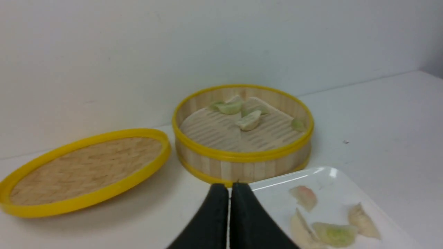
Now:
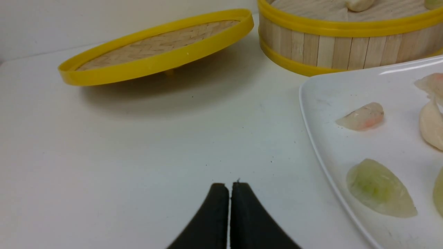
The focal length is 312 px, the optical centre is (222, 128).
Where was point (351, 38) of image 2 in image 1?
[242, 162]
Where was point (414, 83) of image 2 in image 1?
[289, 191]
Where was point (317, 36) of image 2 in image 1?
[219, 160]
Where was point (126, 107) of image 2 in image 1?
[60, 226]
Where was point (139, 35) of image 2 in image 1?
[69, 149]
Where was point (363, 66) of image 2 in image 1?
[253, 179]
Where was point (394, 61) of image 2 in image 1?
[273, 175]
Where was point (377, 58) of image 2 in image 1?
[261, 174]
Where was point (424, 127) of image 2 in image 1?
[292, 232]
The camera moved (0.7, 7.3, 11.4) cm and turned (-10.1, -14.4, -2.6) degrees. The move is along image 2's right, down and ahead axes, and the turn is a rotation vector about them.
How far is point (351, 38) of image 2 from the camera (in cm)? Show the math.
In image 1: (242, 162)
Lens distortion: small
Without the rotation = (242, 162) rotated by (10.1, 14.4, 2.6) degrees = (323, 110)
Parallax in y = 110 - 38 = 72 px
Pixels from centre = 110 - 128 = -18 px
Depth = (focal length * move down - pixels from centre * move ahead) / parallax = (312 * 7.3 - (-18) * 11.4) / 72 = (2277.6 - (-205.2)) / 72 = 2482.8 / 72 = 34.5 cm
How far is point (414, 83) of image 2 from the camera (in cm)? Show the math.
In image 1: (289, 191)
Lens distortion: small
Without the rotation = (289, 191) rotated by (10.1, 14.4, 2.6) degrees = (373, 143)
Parallax in y = 143 - 83 = 60 px
Pixels from centre = 143 - 128 = 15 px
Depth = (focal length * move down - pixels from centre * move ahead) / parallax = (312 * 7.3 - 15 * 11.4) / 60 = (2277.6 - 171) / 60 = 2106.6 / 60 = 35.1 cm
